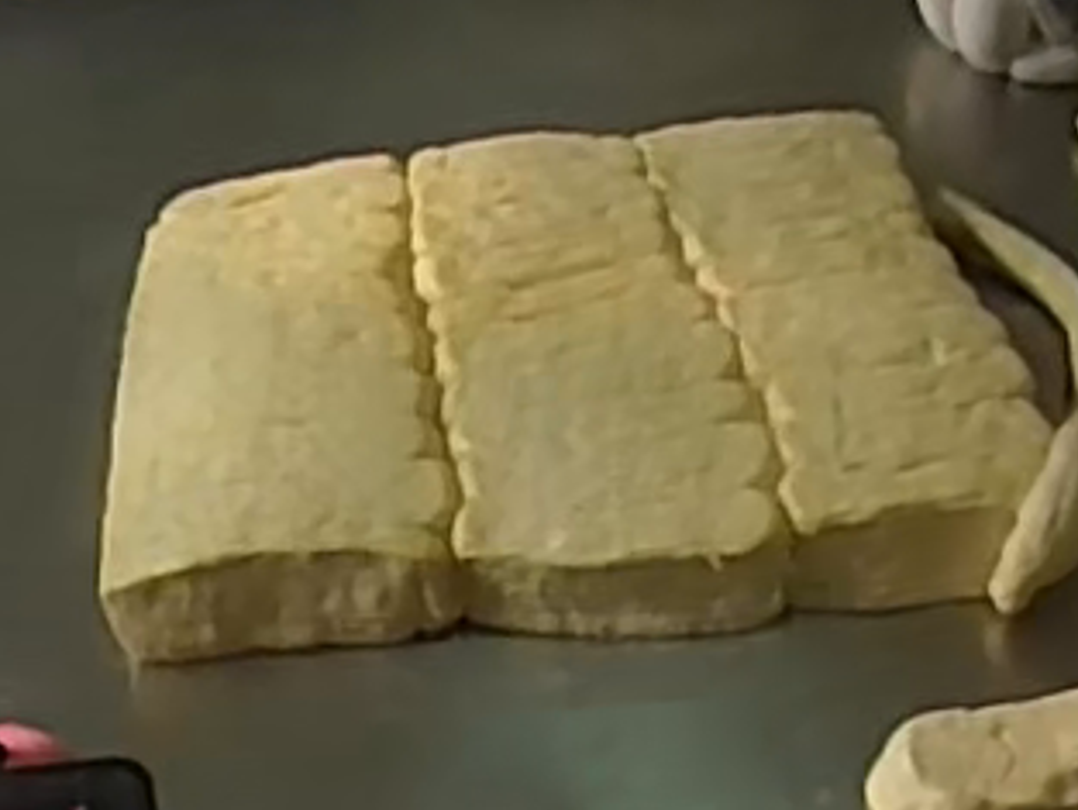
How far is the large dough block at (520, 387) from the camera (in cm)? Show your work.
Edge pixels: (104, 495), (1055, 423)
True size ≈ 39.4 cm
Size in pixels = sqrt((1055 - 104)^2 + (495 - 423)^2) = 954 px
Focal length ≈ 1960 px
Depth = focal length * true size / size in pixels = 1960 * 39.4 / 954 = 80.9 cm
